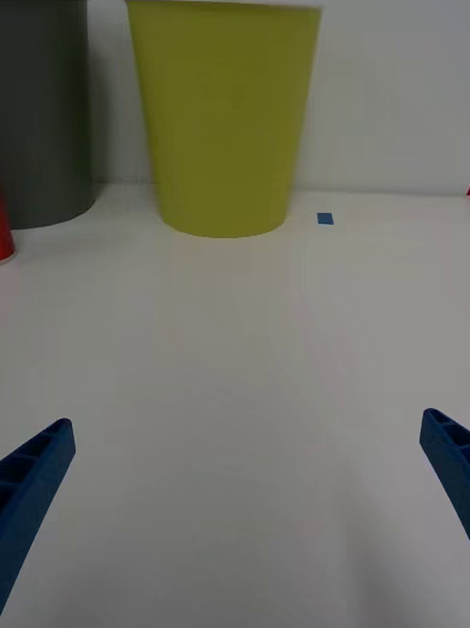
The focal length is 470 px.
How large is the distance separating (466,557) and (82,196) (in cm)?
52.3

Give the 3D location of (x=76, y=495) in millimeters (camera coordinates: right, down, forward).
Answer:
(-84, 96, 257)

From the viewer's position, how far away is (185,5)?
390 mm

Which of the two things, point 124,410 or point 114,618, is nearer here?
point 114,618

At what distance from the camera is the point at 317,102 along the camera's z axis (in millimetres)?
612

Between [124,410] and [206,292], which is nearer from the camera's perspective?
[124,410]

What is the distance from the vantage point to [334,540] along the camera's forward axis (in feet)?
0.780

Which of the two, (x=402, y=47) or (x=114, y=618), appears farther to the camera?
(x=402, y=47)

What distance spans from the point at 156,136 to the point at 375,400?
34.9 cm

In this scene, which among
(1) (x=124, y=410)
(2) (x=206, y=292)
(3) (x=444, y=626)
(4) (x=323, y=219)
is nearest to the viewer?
(3) (x=444, y=626)

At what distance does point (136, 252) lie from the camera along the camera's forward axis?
498 millimetres

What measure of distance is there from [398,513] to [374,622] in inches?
2.28

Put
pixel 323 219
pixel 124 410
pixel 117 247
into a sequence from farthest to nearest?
pixel 323 219 → pixel 117 247 → pixel 124 410

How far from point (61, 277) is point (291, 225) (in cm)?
27.2

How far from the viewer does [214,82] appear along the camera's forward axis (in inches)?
16.92

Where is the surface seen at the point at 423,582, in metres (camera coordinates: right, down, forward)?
(0.088, 0.125, 0.221)

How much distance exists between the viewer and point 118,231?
538mm

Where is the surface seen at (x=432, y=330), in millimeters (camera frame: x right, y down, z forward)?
(165, 13, 389)

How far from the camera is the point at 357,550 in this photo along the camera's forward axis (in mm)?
234

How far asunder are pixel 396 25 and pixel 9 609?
0.662 m

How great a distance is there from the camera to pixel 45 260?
0.477 m

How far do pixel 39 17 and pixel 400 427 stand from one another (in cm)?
47.2

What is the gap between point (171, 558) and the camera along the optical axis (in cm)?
23.0
